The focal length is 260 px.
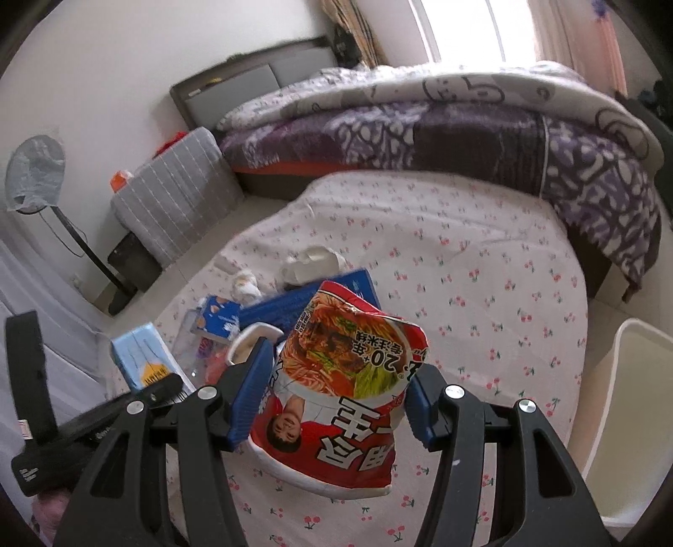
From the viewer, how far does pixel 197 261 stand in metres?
1.12

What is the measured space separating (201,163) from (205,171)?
0.188 ft

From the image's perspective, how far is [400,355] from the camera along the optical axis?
92mm

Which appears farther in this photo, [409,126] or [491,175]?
[409,126]

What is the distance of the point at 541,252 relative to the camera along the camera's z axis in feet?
0.79

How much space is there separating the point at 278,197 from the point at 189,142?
1.926ft

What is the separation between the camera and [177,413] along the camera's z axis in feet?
0.21

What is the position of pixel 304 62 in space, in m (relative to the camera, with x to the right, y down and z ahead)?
(-0.220, -1.762, 1.565)

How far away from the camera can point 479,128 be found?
1.159ft

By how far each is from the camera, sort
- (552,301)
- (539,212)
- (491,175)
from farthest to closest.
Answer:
(491,175) > (539,212) > (552,301)

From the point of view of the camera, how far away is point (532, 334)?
0.630 ft

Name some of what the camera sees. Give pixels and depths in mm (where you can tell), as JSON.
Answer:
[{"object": "crushed red instant-noodle cup", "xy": [340, 395], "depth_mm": 90}, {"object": "white bin", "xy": [631, 420]}, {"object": "small blue-and-white packet", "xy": [218, 317], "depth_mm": 303}, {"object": "flat blue box", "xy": [308, 293]}]

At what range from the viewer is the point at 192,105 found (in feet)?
3.96

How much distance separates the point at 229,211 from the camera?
136.5 centimetres

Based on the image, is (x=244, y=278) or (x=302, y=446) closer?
(x=302, y=446)

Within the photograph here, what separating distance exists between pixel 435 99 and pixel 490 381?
24.50 inches

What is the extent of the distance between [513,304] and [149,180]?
143.3 centimetres

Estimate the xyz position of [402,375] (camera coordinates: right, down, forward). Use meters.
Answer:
(0.027, 0.036, 0.090)
